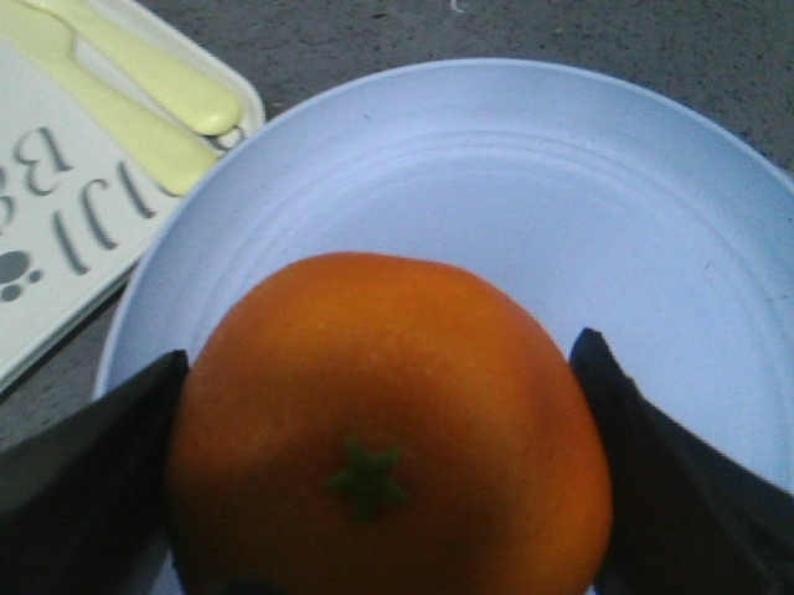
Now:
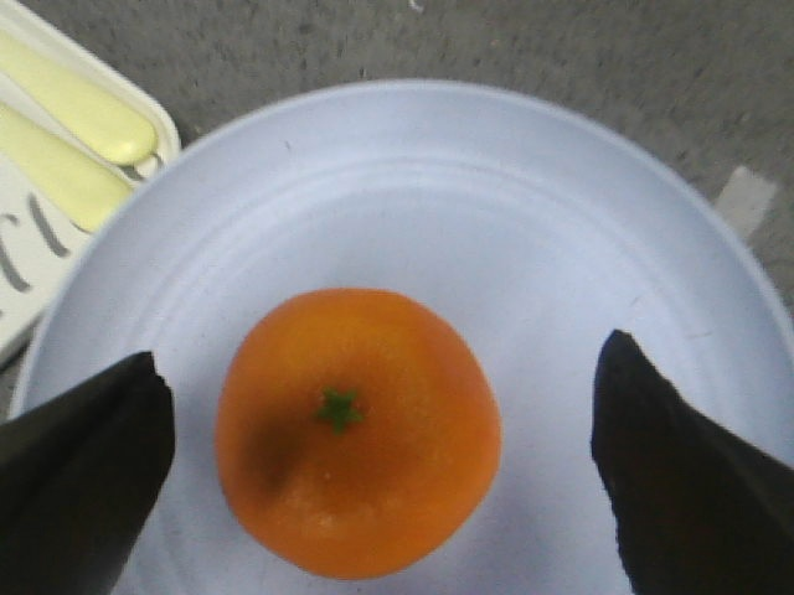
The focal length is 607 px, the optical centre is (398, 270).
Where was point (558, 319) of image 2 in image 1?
[629, 284]
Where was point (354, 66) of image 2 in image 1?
[423, 50]
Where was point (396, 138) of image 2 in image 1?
[469, 110]
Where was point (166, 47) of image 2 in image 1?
[246, 33]
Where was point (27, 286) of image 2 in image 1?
[115, 245]
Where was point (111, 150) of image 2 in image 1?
[198, 122]
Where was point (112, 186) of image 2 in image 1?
[198, 155]
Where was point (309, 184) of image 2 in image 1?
[385, 153]
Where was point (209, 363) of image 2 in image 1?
hidden
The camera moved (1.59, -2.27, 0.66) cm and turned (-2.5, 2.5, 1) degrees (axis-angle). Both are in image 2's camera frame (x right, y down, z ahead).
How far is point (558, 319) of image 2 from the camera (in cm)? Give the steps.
Match in image 1: (629, 284)
Lens distortion: small
Without the rotation = (629, 284) rotated by (2.5, -2.5, -1) degrees = (599, 254)
Parallax in y = 254 - 319 = -65 px
Pixels from centre = 254 - 270 = -16 px
Depth = (focal length × move down - pixels from centre × move ahead) / parallax = (607 × (-2.27) - (-16) × 0.66) / (-65) = (-1377.89 - (-10.56)) / (-65) = -1367.33 / (-65) = 21.0 cm
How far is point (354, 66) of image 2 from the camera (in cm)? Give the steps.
Match in image 1: (423, 50)
Lens distortion: small
Without the rotation = (423, 50) rotated by (2.5, -2.5, -1) degrees = (393, 20)
Parallax in y = 20 - 66 = -46 px
Pixels from centre = 20 - 270 = -250 px
Depth = (focal length × move down - pixels from centre × move ahead) / parallax = (607 × (-2.27) - (-250) × 0.66) / (-46) = (-1377.89 - (-165)) / (-46) = -1212.89 / (-46) = 26.4 cm
